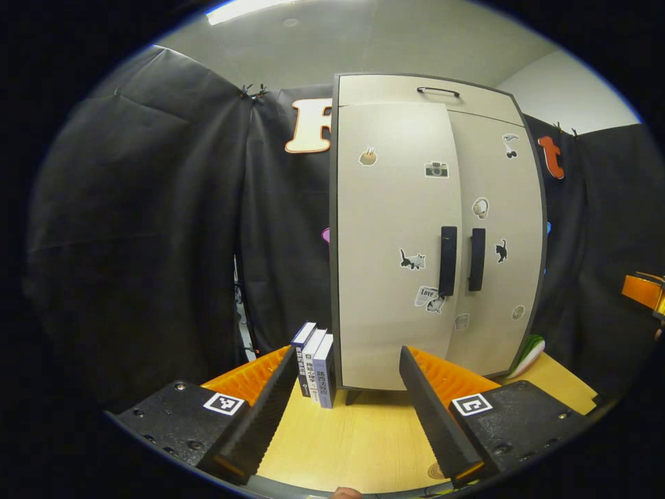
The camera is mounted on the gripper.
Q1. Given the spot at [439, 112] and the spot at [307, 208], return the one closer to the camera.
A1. spot at [439, 112]

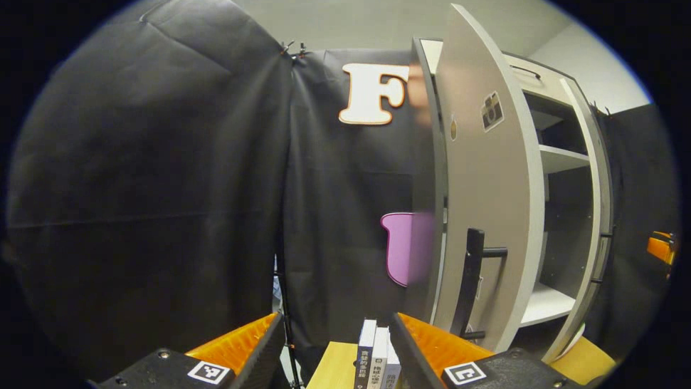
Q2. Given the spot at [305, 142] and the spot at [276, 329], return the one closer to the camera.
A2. spot at [276, 329]

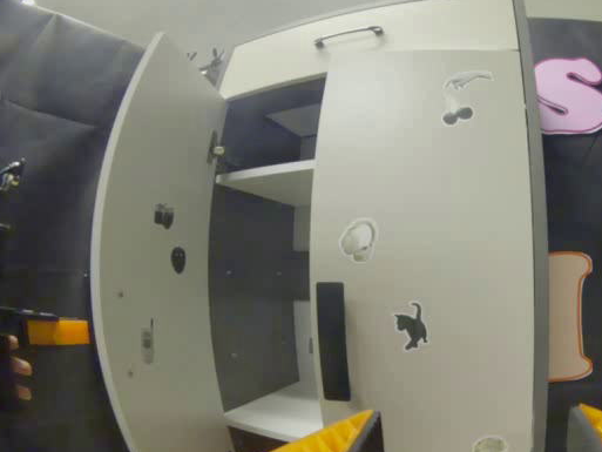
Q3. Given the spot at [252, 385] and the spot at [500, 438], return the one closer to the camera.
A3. spot at [500, 438]

